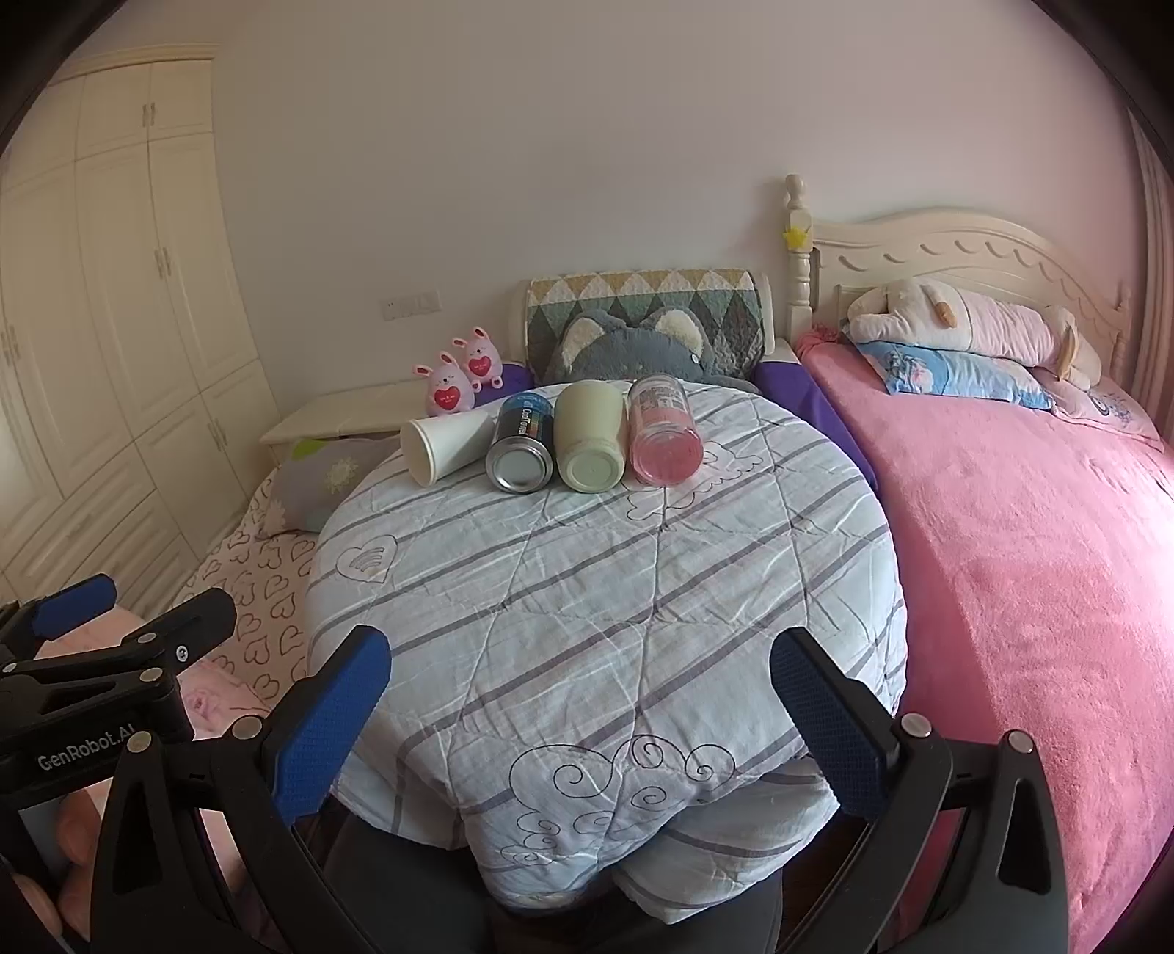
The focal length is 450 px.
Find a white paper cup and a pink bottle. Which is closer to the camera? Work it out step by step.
White paper cup: pixel (442, 445), depth ~ 44.7 cm
Pink bottle: pixel (666, 452), depth ~ 40.5 cm
Comparison: 40.5 < 44.7
Closer to the camera: pink bottle
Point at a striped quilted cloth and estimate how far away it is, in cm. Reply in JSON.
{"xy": [577, 713], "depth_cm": 24.2}
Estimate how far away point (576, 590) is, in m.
0.326
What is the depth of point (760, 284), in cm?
110.6
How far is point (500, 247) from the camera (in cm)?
129.2
